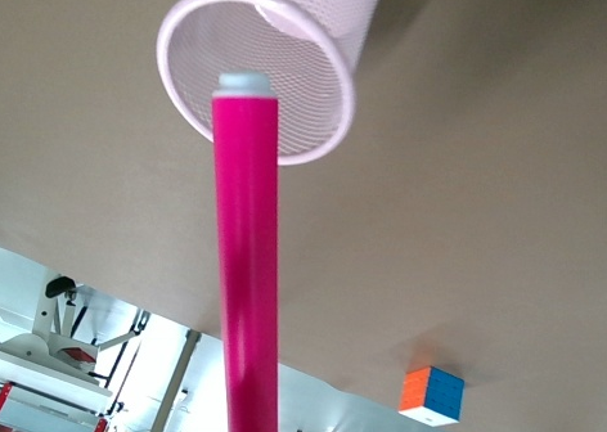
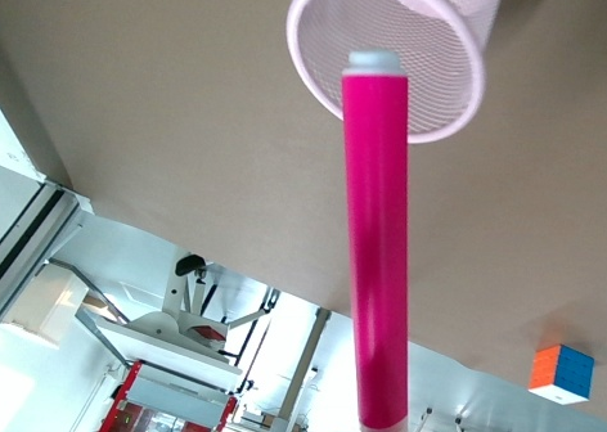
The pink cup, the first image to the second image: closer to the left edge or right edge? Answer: Right edge
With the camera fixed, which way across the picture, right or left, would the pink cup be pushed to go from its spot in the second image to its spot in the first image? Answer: Left
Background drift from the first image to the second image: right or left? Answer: Right
